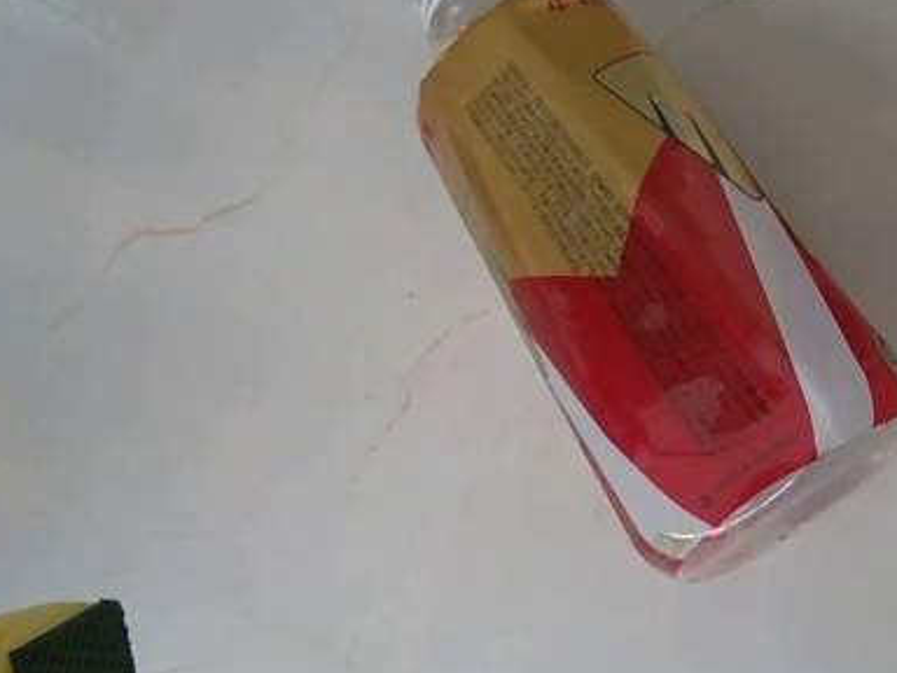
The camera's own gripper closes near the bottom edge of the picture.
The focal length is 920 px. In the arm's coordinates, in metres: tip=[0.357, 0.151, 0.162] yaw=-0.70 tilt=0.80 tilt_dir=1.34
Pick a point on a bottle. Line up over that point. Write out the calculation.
Bottle: pixel (727, 393)
Going straight down, the gripper lands at: (831, 589)
Error right in the image ≈ -0.007 m
Error up in the image ≈ 0.039 m
Image right, in the arm's axes = (cos(yaw), sin(yaw)) = (cos(-0.70), sin(-0.70)) = (0.765, -0.644)
Image up, in the arm's axes = (-sin(yaw), cos(yaw)) = (0.644, 0.765)
Move = error right × image right + error up × image up = -0.007 × (0.765, -0.644) + 0.039 × (0.644, 0.765) = (0.020, 0.034) m
New position = tip + move = (0.357, 0.151) + (0.020, 0.034) = (0.377, 0.185) m
Distance to move = √(0.020² + 0.034²) = 0.039 m
Lined up to begin with (within 0.02 m)? 0.039 ≥ 0.02, so no
